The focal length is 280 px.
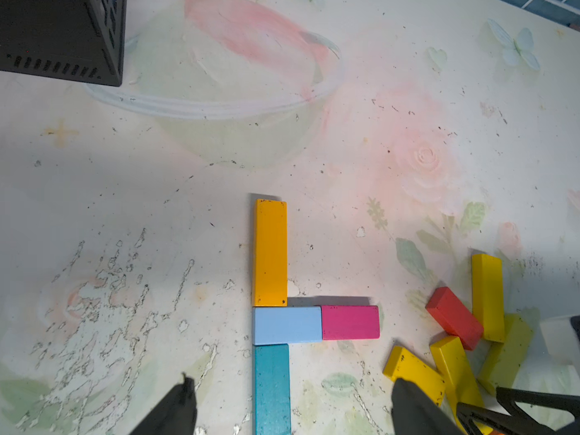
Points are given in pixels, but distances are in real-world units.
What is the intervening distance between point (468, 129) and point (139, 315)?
0.438 m

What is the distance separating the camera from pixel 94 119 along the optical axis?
243mm

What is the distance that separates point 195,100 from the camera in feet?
0.896

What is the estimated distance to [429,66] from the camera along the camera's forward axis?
385 mm

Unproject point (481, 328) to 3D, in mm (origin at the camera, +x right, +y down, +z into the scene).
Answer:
(207, 112, 294)

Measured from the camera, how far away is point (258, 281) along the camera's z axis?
0.778ft

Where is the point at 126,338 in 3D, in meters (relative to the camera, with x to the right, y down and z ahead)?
(-0.125, 0.087, 0.215)

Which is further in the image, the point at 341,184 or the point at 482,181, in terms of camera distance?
the point at 482,181

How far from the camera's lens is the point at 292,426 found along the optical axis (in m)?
0.233

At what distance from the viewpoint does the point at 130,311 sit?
22.0 cm

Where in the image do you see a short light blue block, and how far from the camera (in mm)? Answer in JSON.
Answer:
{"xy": [287, 325], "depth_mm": 236}

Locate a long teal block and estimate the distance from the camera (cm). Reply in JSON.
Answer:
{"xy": [273, 397], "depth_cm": 22.2}

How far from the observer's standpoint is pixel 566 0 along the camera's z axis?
0.501 metres

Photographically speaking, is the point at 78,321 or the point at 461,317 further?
the point at 461,317

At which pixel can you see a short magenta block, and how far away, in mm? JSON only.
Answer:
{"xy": [350, 322], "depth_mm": 252}

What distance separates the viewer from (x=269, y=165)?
28.0cm

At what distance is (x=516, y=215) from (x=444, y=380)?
0.239 metres

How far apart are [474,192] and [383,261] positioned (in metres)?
0.170

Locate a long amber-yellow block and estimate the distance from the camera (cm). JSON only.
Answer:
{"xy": [269, 251], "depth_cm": 24.5}

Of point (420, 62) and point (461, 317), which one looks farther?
point (420, 62)

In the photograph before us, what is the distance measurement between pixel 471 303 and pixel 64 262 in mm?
399
